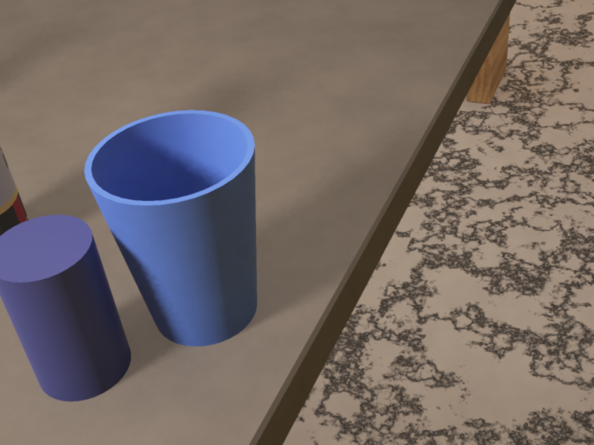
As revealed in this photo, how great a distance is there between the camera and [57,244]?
34.7 cm

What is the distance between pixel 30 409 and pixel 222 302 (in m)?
0.100

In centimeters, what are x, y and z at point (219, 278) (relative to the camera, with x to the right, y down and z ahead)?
(-3.5, 2.5, 36.6)

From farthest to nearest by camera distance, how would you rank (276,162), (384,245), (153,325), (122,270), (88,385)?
(276,162), (384,245), (122,270), (153,325), (88,385)

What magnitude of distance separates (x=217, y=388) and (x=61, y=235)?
0.098 m

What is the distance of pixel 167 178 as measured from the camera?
400 mm

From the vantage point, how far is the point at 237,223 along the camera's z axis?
1.163ft

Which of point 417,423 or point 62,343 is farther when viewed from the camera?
point 417,423

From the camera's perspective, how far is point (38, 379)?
375 mm

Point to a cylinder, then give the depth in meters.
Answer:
(62, 307), 0.341 meters

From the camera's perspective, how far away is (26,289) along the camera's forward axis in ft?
1.088

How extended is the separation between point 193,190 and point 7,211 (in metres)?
0.113

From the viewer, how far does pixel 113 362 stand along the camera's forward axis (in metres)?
0.375

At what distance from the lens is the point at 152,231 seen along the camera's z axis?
339mm

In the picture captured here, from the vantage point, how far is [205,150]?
39.2 cm

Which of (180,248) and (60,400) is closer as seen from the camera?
(180,248)

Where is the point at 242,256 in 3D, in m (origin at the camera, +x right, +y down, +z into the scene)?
(-0.025, 0.016, 0.370)

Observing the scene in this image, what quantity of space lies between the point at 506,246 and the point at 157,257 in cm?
118.1
